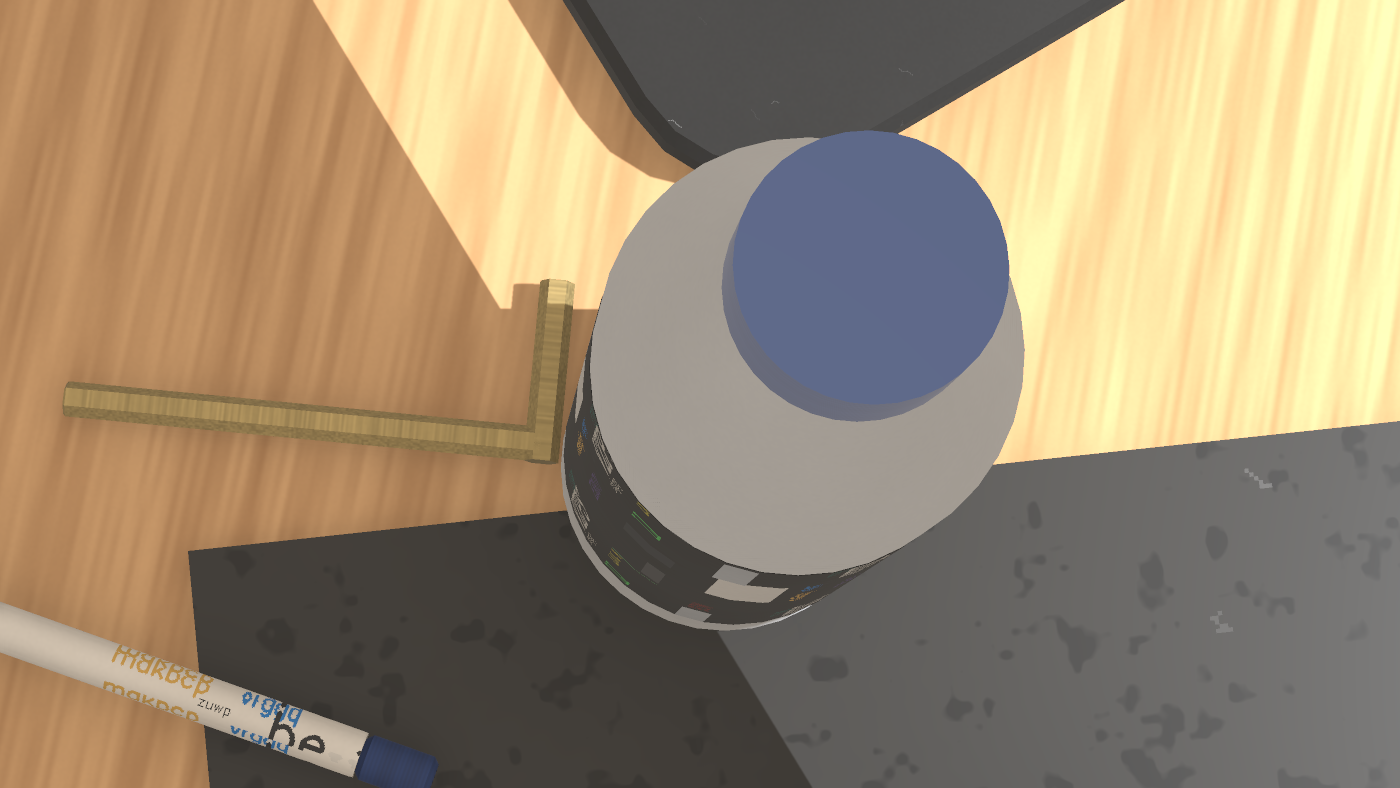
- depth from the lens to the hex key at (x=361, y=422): 19 in
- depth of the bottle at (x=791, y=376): 12 in
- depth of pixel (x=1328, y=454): 19 in
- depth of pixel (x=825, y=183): 12 in
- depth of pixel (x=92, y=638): 18 in
